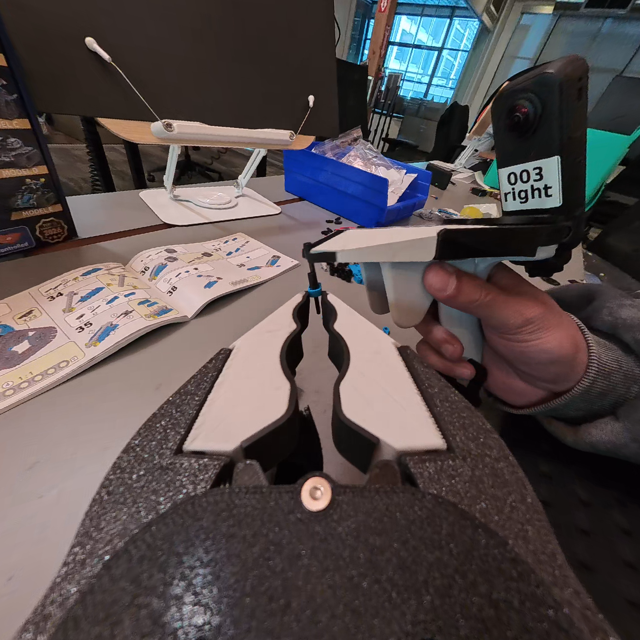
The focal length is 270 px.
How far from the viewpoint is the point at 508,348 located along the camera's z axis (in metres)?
0.169

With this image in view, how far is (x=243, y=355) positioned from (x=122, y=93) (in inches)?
15.87

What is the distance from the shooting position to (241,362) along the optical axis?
0.088 meters

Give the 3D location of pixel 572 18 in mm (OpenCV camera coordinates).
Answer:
(4185, -4990, 4444)

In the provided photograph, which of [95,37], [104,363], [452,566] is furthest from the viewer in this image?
[95,37]

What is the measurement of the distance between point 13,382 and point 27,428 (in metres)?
0.043

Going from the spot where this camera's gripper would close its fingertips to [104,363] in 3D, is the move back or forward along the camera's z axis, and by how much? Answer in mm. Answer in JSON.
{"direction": "forward", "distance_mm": 72}

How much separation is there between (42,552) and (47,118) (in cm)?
419.5

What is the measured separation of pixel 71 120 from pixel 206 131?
3.658m

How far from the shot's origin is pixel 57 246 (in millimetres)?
337

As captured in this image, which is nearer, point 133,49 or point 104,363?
point 104,363

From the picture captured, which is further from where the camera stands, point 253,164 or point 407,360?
point 253,164

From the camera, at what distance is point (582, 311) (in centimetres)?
21.9

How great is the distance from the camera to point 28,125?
0.266 meters

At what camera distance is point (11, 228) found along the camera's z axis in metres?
0.294

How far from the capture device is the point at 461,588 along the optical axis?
1.60 inches

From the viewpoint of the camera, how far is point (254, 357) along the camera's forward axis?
0.090m

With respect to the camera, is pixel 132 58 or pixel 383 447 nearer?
pixel 383 447

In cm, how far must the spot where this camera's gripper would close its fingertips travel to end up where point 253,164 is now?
46.8

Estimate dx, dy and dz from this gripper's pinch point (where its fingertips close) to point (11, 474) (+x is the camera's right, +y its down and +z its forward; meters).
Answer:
(-0.184, 0.106, 0.007)

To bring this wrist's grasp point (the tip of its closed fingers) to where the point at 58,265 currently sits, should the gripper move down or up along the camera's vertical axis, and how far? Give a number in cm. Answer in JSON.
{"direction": "up", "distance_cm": 4.9}

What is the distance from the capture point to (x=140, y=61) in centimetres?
31.2

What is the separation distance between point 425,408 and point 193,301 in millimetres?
273

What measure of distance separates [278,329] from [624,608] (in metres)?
0.238

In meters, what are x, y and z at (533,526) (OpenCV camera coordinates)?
(0.040, 0.039, 0.051)

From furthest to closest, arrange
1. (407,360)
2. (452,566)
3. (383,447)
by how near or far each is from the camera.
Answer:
(407,360) → (383,447) → (452,566)

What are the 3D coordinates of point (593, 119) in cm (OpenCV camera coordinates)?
(415.2, -304.3, 408.2)
